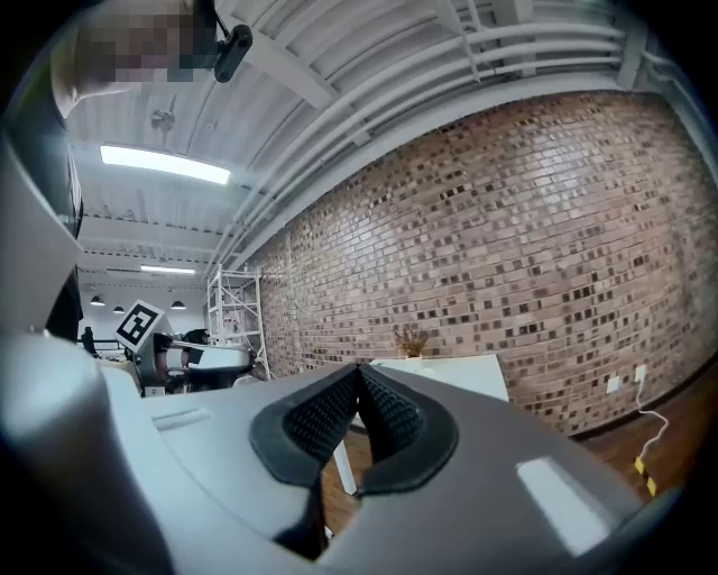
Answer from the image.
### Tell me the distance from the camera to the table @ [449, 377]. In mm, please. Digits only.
689

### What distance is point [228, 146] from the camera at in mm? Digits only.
1268

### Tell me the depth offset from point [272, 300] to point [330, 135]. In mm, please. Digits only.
-1080

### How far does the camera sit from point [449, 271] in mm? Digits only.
953

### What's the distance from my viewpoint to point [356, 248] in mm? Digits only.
1374

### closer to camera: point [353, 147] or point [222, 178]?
point [222, 178]

